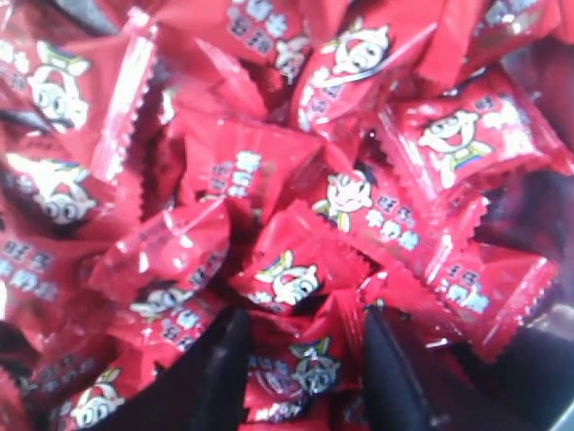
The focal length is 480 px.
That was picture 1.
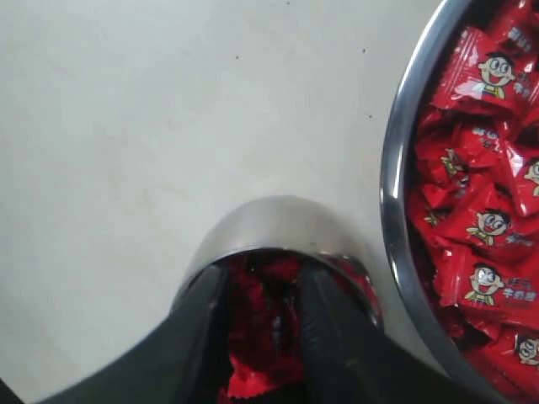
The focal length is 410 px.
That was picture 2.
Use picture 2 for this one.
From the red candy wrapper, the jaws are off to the left as seen in the photo.
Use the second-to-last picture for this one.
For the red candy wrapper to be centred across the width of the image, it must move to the right.
